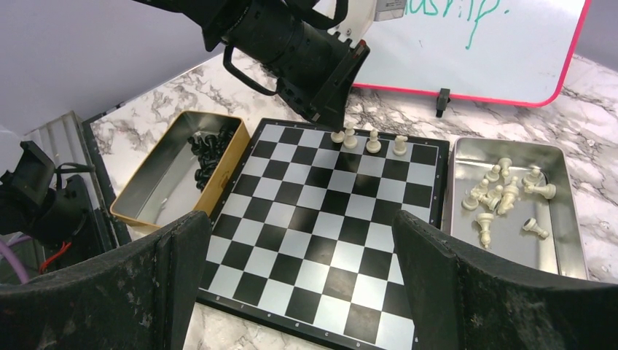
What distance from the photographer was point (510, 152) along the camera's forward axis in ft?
1.259

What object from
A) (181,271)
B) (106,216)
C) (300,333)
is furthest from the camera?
(106,216)

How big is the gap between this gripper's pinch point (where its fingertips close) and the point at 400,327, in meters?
0.221

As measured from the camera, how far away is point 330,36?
314 mm

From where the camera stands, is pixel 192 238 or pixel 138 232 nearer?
pixel 192 238

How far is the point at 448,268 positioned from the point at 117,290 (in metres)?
0.088

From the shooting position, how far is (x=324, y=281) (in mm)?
342

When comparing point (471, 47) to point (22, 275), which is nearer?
point (22, 275)

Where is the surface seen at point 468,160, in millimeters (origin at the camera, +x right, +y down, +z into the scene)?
(207, -22, 414)

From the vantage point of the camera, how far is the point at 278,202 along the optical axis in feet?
1.344

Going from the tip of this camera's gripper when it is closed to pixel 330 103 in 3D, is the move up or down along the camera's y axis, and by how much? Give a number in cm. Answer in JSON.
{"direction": "up", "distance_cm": 10.2}

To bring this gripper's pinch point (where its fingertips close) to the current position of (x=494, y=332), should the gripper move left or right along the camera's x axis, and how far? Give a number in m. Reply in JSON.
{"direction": "right", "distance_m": 0.044}

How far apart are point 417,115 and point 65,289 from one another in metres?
0.481

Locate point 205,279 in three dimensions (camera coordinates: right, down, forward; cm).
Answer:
(-12.1, 11.9, 36.5)

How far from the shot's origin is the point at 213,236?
396 millimetres

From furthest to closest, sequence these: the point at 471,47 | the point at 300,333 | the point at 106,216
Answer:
the point at 106,216
the point at 471,47
the point at 300,333

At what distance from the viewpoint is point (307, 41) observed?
28.8cm

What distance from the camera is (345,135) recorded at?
1.423ft

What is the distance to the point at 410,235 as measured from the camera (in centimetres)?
12.2

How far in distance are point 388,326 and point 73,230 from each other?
1.415 ft

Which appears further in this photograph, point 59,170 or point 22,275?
point 59,170

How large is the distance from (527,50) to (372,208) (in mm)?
289

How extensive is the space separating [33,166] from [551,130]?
0.662m

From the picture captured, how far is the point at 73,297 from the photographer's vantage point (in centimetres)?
6.5

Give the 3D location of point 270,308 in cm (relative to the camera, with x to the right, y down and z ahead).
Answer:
(-4.2, 14.0, 33.5)

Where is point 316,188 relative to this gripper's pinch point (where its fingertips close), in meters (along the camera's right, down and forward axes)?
(0.013, -0.004, 0.263)

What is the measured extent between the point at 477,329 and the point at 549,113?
49.3cm
